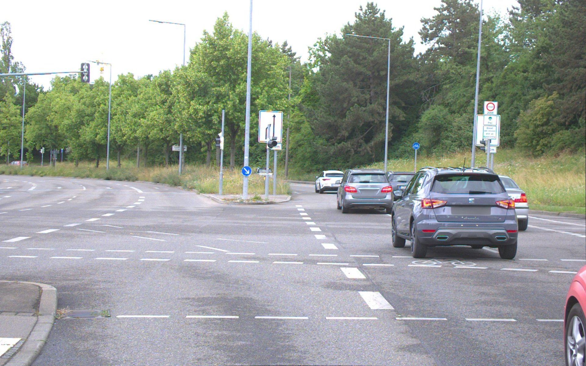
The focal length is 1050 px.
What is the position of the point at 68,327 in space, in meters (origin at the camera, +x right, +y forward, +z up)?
(-2.03, 9.55, -1.35)

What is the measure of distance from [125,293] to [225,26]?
51937 millimetres

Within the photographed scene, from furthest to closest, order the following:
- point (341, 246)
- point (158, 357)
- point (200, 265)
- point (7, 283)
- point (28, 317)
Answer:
point (341, 246), point (200, 265), point (7, 283), point (28, 317), point (158, 357)

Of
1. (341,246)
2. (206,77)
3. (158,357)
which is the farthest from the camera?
(206,77)

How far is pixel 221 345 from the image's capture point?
8.84m

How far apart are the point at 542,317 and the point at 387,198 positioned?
24.4m

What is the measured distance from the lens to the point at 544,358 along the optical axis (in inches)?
334

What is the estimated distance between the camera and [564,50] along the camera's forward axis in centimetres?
7045

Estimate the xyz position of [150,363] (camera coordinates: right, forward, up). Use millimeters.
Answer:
(-1086, 8053, -1408)

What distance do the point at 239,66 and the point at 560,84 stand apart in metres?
23.9

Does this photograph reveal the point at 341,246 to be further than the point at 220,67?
No

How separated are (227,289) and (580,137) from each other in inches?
2325

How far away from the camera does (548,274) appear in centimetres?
1505

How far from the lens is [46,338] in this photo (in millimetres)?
8801

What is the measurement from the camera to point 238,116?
6114 cm

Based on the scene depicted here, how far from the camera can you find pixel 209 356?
8.31m

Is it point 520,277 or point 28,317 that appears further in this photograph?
point 520,277

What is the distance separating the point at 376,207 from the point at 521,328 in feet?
82.8

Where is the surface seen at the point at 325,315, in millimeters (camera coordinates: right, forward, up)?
(351, 10543, -1364)

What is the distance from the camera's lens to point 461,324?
1010 centimetres

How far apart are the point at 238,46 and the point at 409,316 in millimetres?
52727

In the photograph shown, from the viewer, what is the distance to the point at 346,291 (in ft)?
41.5

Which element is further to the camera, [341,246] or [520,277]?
[341,246]
